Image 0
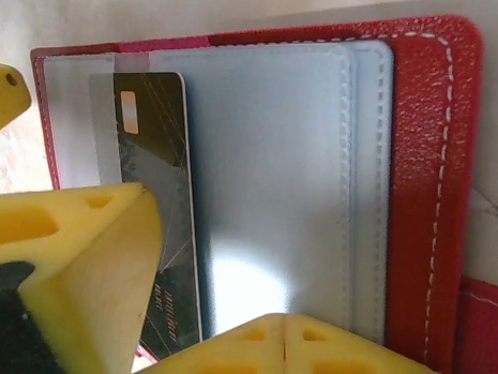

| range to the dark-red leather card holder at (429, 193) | 0.066 m |
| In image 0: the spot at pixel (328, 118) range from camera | 0.074 m |
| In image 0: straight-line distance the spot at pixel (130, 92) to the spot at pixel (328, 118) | 0.062 m |
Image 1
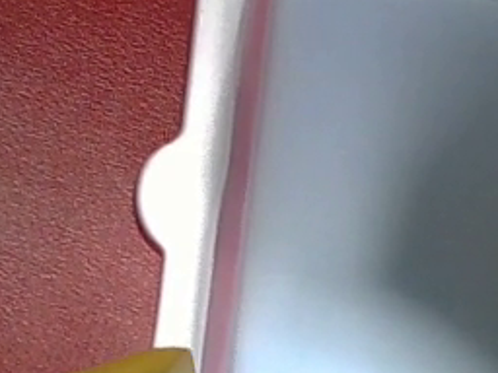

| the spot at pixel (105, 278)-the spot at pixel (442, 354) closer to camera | The spot at pixel (442, 354) |
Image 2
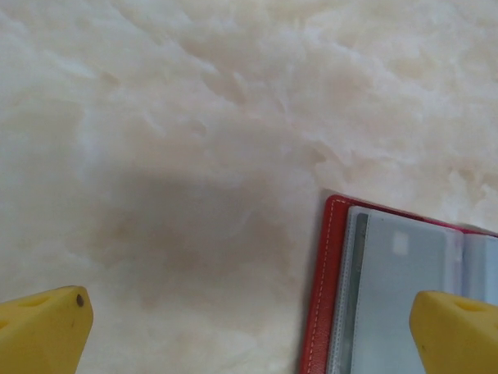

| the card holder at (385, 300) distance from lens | 0.166 m |
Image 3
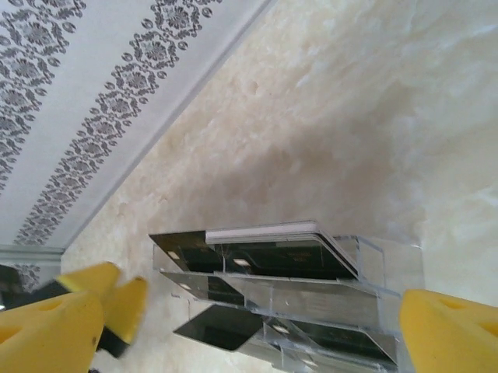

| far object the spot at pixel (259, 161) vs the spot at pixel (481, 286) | The spot at pixel (259, 161) |
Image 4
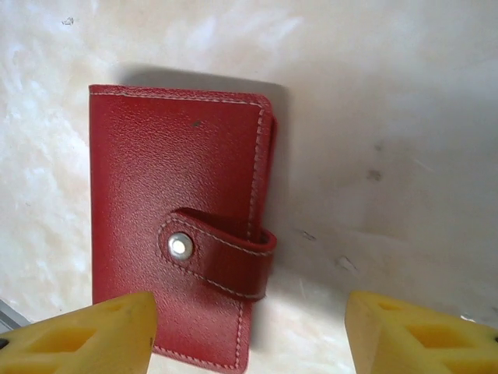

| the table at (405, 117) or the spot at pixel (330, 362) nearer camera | The table at (405, 117) |
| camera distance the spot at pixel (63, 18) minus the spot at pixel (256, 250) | 0.038 m |
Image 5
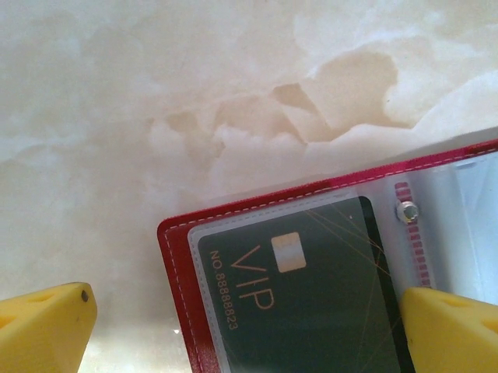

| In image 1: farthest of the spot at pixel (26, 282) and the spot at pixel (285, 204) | The spot at pixel (26, 282) |
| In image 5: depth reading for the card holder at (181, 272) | 0.094 m |
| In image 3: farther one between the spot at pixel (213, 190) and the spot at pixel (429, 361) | The spot at pixel (213, 190) |
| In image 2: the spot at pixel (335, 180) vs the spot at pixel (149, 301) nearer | The spot at pixel (149, 301) |
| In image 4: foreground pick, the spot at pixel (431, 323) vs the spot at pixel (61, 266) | The spot at pixel (431, 323) |
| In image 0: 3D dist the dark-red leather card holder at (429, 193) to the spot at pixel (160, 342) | 0.097 m |
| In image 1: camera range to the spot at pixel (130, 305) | 0.148 m |
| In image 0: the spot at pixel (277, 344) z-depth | 0.076 m |
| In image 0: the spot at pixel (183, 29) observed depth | 0.107 m |
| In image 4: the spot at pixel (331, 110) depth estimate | 0.097 m |
